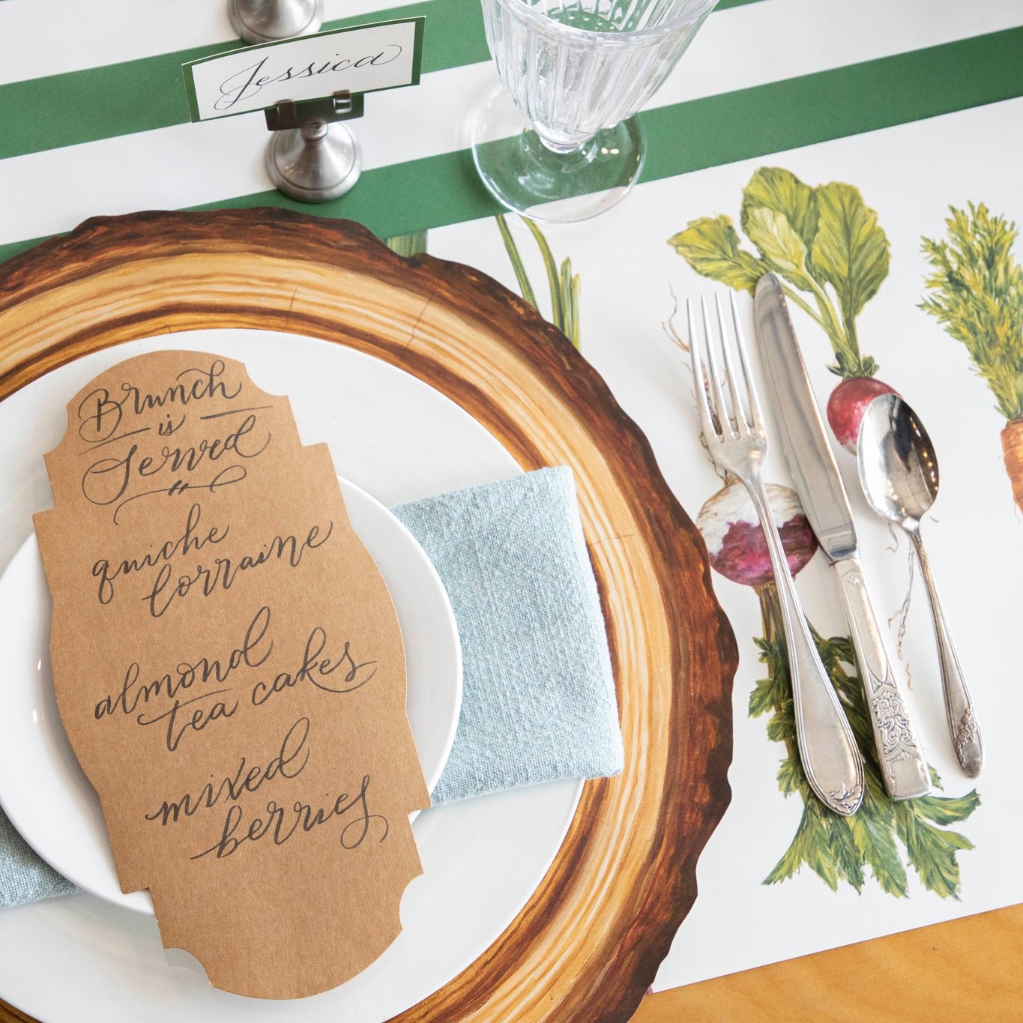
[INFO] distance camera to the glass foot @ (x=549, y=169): 59.0 cm
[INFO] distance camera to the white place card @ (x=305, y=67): 50.0 cm
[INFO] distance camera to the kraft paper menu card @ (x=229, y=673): 46.4 cm
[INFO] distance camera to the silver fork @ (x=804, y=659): 53.9 cm
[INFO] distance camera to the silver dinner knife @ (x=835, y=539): 55.5 cm
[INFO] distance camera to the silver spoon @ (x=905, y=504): 56.5 cm
